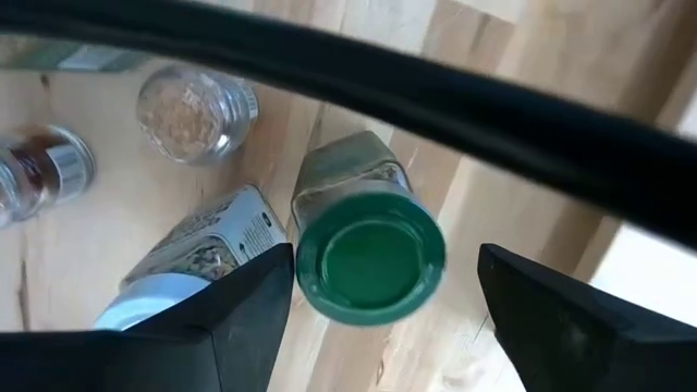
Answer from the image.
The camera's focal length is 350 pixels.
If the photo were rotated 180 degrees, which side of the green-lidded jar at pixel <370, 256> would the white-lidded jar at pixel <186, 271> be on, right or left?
right
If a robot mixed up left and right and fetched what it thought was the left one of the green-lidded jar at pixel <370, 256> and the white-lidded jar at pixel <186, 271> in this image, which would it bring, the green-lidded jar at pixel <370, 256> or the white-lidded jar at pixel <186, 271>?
the green-lidded jar
